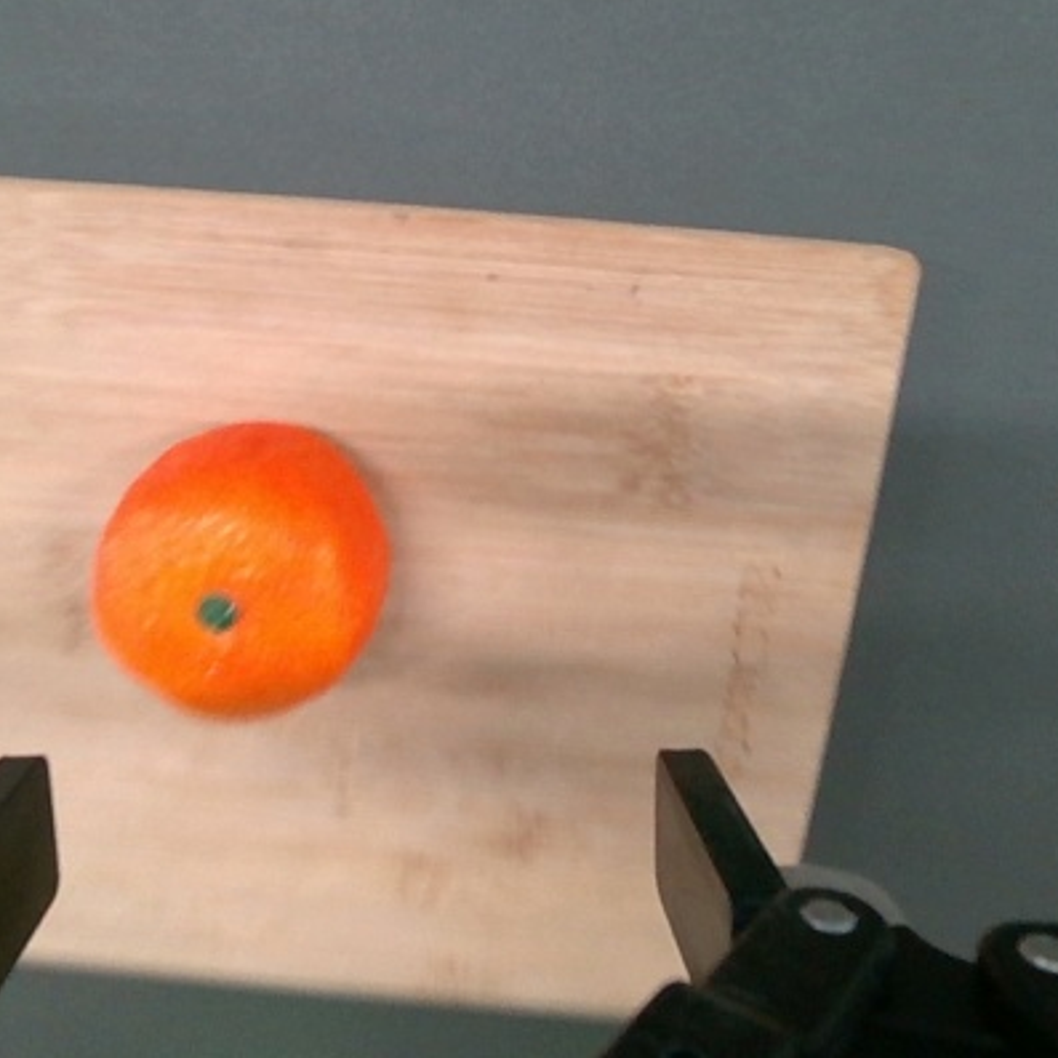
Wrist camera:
Query: Could the gripper sweep through the whole right half of the photo and hit the orange near (241, 568)?
Result: No
Query: Someone mistakenly called the bigger of these two the smaller one. Which did they call smaller, the board near (630, 473) or the orange near (241, 568)?
Result: The board
Query: If the board near (630, 473) and the orange near (241, 568) were each laid flat in a case, which would need the longer case, the board near (630, 473) or the orange near (241, 568)?
Result: The board
